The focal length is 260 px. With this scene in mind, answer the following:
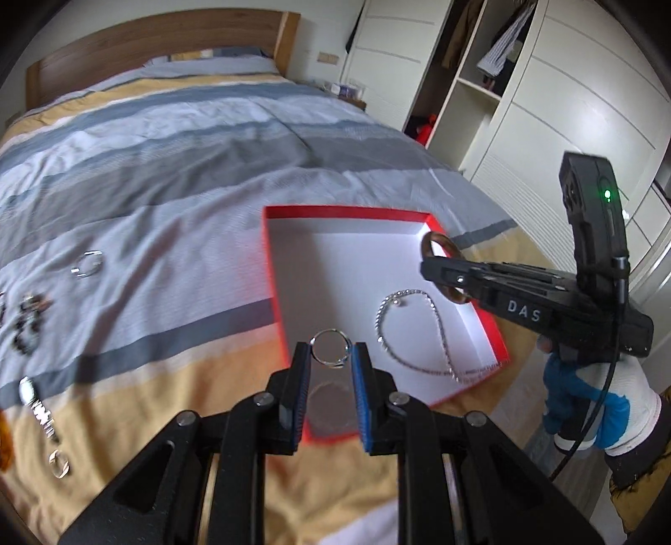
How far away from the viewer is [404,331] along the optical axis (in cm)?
23.6

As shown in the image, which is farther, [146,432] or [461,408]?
[461,408]

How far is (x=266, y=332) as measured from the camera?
20.0cm

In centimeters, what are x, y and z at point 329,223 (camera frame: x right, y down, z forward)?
(-0.3, -6.3, 27.1)

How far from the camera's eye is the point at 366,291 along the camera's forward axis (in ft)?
0.83

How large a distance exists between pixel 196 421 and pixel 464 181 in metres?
0.64

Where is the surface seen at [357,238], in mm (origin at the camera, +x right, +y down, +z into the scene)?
(29, -50, 290)

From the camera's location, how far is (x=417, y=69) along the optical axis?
1046 mm

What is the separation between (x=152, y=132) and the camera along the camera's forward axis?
39.1 centimetres

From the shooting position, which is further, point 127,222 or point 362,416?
point 127,222

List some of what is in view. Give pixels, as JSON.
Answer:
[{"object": "watch", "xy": [38, 405]}, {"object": "thin silver ring", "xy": [331, 347]}, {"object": "silver chain necklace", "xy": [438, 323]}, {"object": "red box", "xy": [271, 268]}]

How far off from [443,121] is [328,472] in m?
1.63

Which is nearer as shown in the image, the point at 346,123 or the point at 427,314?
the point at 427,314

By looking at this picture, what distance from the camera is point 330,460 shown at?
0.492 feet

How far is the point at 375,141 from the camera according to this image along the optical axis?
528 millimetres

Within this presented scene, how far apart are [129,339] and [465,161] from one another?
6.512ft

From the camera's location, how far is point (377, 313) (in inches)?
9.44

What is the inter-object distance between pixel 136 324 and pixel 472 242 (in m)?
0.43
